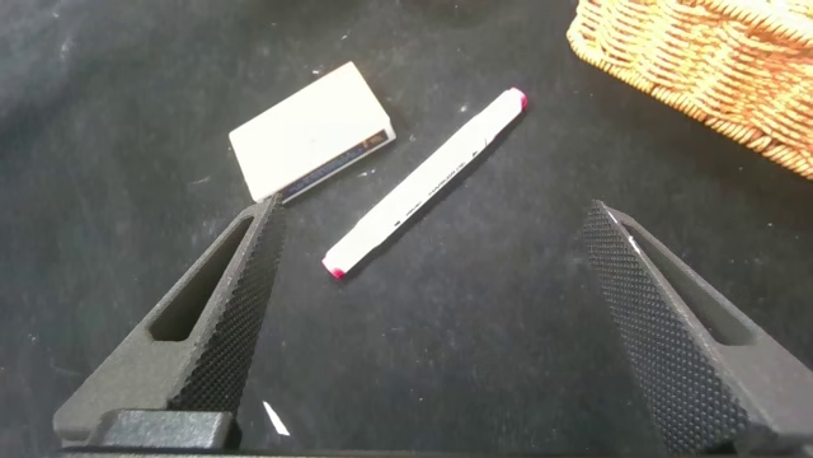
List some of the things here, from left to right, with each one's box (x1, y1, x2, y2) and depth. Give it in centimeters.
1. white box: [230, 62, 395, 202]; 25.7 cm
2. white marker pen: [323, 88, 527, 279]; 23.5 cm
3. wicker basket: [568, 0, 813, 179]; 18.3 cm

